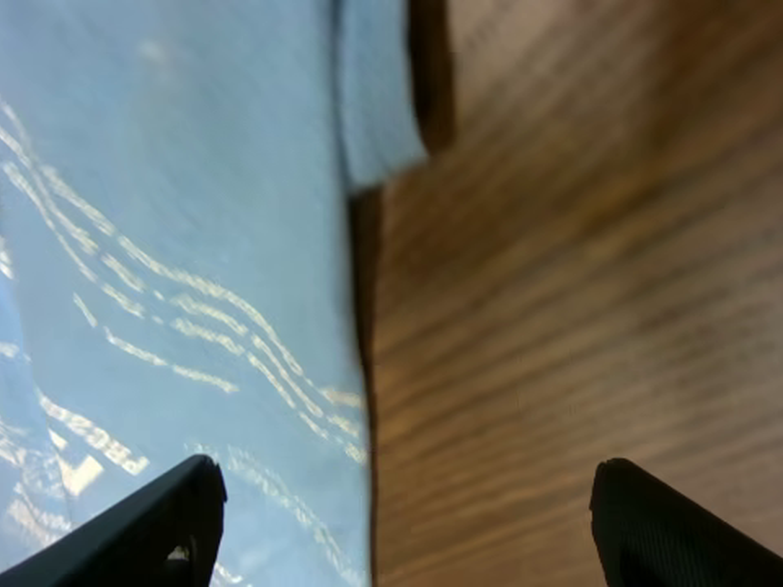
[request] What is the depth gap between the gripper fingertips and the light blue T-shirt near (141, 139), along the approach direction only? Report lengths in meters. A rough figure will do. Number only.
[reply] 0.08
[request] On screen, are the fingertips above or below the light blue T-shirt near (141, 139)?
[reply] below
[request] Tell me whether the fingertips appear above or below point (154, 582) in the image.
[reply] above
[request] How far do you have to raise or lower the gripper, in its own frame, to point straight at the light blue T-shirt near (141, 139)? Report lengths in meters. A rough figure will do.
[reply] 0.05 up
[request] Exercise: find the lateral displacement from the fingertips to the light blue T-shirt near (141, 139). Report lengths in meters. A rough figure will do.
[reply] 0.07 left
